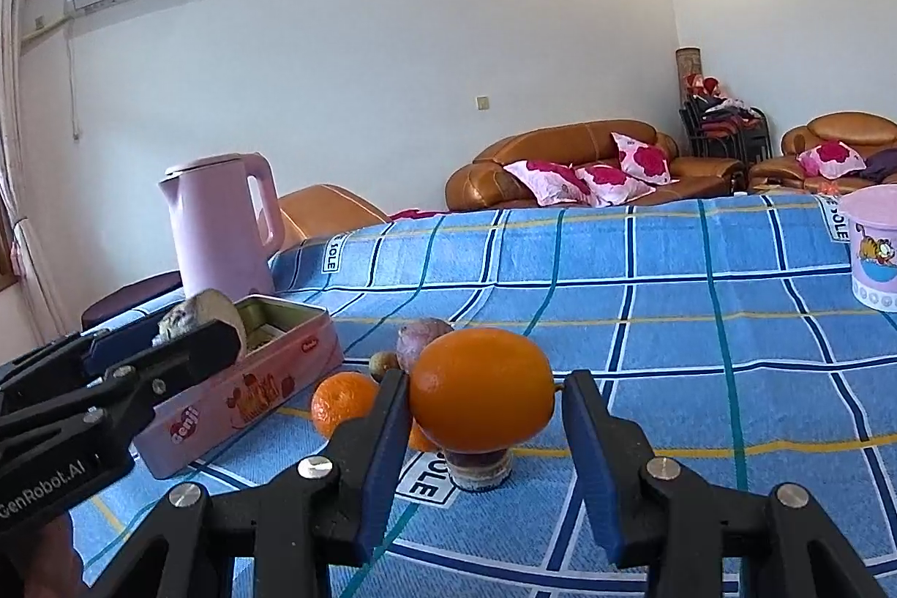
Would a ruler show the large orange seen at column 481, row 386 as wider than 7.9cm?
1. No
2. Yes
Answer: 1
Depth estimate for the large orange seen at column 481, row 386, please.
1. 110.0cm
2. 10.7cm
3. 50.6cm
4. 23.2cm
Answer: 2
